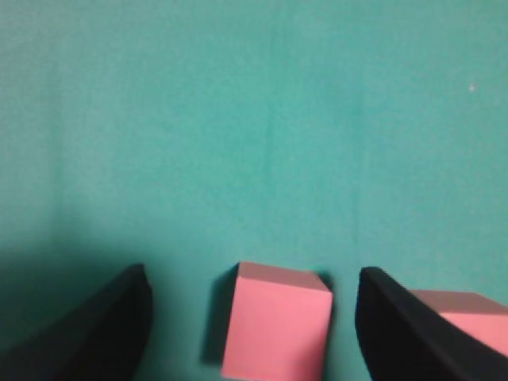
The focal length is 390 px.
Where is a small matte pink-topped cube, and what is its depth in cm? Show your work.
Pixel: (279, 321)
Opposite edges: (230, 318), (326, 333)
Size in the image = √((326 - 230)² + (333 - 318)²) = 97 px
True size ≈ 3.0 cm
Distance from the camera = focal length × true size / size in the image = 390 × 3.0 / 97 = 12.1 cm
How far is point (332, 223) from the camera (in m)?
0.15
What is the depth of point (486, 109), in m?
0.15
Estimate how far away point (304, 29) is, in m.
0.16
